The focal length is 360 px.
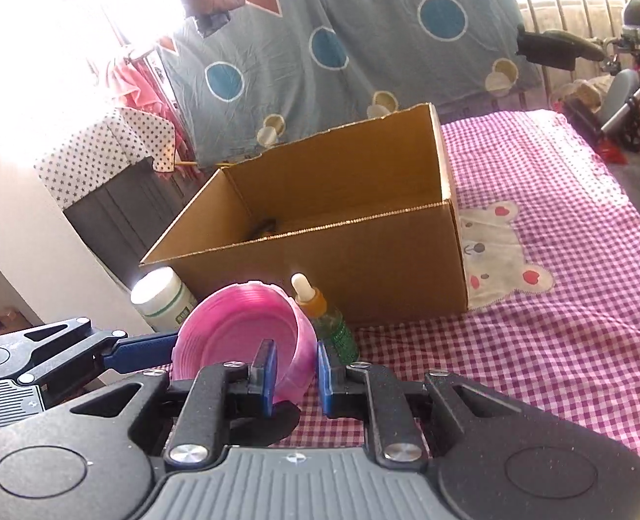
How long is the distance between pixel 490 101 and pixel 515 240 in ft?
4.56

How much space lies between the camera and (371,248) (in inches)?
10.15

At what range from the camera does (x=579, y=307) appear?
23.4cm

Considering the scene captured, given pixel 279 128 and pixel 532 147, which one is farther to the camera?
pixel 279 128

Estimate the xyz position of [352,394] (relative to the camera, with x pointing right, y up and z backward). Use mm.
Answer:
(9, -35, -90)

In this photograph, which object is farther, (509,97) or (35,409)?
(509,97)

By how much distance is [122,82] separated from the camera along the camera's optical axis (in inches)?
60.89

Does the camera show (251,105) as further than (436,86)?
Yes

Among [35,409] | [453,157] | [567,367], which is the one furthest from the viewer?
[453,157]

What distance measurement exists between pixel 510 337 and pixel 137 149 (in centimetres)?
129.0

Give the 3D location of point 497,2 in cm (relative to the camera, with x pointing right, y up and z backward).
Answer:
(74.2, 103.8, -108.2)

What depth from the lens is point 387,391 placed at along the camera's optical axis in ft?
0.27

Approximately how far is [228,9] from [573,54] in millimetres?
1179

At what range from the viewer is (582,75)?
1.15m

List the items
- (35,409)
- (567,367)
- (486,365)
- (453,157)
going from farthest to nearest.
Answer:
(453,157) → (486,365) → (567,367) → (35,409)

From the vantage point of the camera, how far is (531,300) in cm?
26.1

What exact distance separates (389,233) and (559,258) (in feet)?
0.57

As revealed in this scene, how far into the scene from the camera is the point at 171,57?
151.4 centimetres

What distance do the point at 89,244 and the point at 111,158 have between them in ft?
1.04

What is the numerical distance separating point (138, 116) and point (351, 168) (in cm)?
119.5

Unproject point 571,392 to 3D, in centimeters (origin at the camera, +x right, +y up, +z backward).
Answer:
(17.0, -8.7, -19.1)

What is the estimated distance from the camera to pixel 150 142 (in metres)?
1.31

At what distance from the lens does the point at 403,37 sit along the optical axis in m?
1.29
